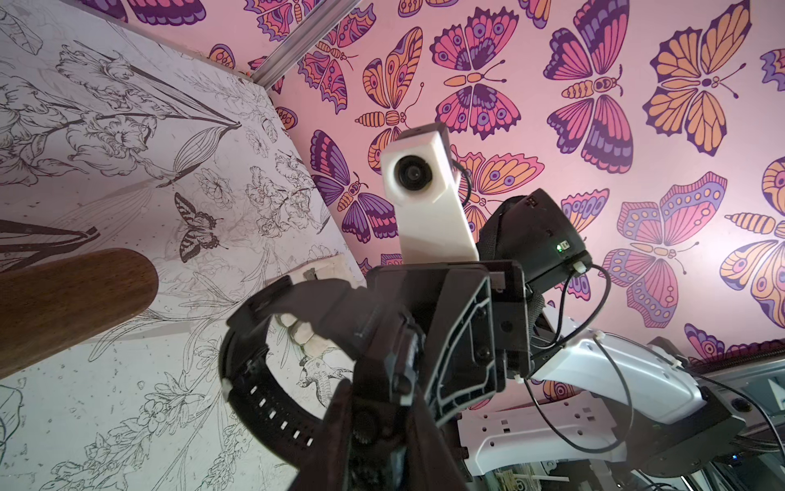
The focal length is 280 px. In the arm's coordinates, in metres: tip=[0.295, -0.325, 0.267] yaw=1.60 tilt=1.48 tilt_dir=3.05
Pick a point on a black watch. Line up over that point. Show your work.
Black watch: at (258, 404)
Spot straight below the gripper: (269, 439)
Error right in the picture ~ -0.010 m
Error up in the picture ~ 0.010 m
Picture right, in the arm's axes = (cos(yaw), sin(yaw)) = (cos(1.60), sin(1.60)) = (-0.029, 1.000)
Picture up, in the arm's axes = (-sin(yaw), cos(yaw)) = (-1.000, -0.029)
Move = error right * picture right + error up * picture up = -0.010 * (-0.029, 1.000) + 0.010 * (-1.000, -0.029) = (-0.010, -0.010) m
Target = tip + move = (0.295, -0.325) + (-0.010, -0.010) = (0.285, -0.335) m
Length of the move = sqrt((-0.010)**2 + (-0.010)**2) = 0.014 m
Lined up already (within 0.02 m)? 0.014 < 0.02, so yes
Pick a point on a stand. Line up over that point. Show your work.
Stand: at (72, 307)
Spot straight below the gripper: (269, 439)
Error right in the picture ~ -0.083 m
Error up in the picture ~ 0.066 m
Picture right, in the arm's axes = (cos(yaw), sin(yaw)) = (cos(1.60), sin(1.60)) = (-0.029, 1.000)
Picture up, in the arm's axes = (-sin(yaw), cos(yaw)) = (-1.000, -0.029)
Move = error right * picture right + error up * picture up = -0.083 * (-0.029, 1.000) + 0.066 * (-1.000, -0.029) = (-0.064, -0.085) m
Target = tip + move = (0.295, -0.325) + (-0.064, -0.085) = (0.231, -0.410) m
Length of the move = sqrt((-0.064)**2 + (-0.085)**2) = 0.106 m
Lined up already (within 0.02 m)? 0.106 >= 0.02, so no
